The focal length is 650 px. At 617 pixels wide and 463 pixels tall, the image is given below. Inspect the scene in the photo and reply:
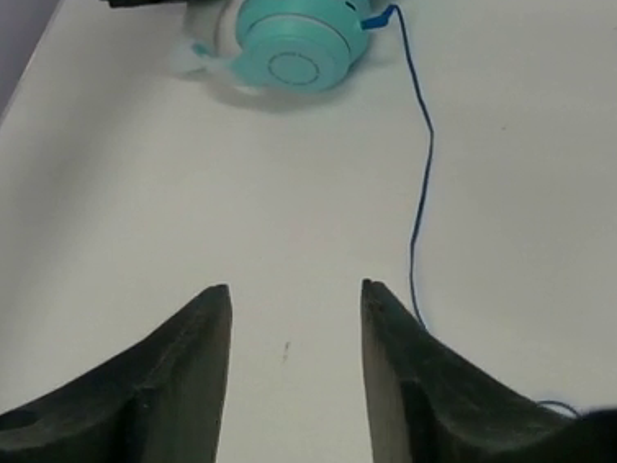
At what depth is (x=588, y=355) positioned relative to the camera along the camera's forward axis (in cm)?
30.7

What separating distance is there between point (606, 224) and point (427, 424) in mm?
286

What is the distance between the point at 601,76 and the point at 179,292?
30.1 centimetres

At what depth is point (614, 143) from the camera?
13.07 inches

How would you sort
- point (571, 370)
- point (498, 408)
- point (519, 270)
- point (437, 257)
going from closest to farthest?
point (498, 408) → point (571, 370) → point (519, 270) → point (437, 257)

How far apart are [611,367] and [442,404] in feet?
0.845

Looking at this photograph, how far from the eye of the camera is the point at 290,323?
0.400 metres

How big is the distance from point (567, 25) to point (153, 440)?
36.1 cm

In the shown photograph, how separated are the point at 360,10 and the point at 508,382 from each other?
23.9 cm

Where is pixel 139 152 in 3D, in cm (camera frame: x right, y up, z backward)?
(-13.7, 6.4, -52.7)

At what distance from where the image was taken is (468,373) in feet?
0.300

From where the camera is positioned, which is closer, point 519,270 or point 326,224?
point 519,270

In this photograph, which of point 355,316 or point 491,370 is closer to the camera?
point 491,370

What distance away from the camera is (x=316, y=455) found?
0.364 metres

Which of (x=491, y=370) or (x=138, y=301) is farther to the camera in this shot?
(x=138, y=301)

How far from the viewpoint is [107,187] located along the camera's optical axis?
53.3 cm

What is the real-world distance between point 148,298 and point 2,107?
386 mm

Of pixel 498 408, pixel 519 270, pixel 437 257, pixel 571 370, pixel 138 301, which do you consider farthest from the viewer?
pixel 138 301

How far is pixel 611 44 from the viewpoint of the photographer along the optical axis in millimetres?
349

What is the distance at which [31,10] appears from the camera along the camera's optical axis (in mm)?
718

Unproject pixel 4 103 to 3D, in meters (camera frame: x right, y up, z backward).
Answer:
(-0.340, 0.143, -0.720)

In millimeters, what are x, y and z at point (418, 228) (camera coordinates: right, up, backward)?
(64, 2, -376)

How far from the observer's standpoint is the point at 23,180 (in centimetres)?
59.9
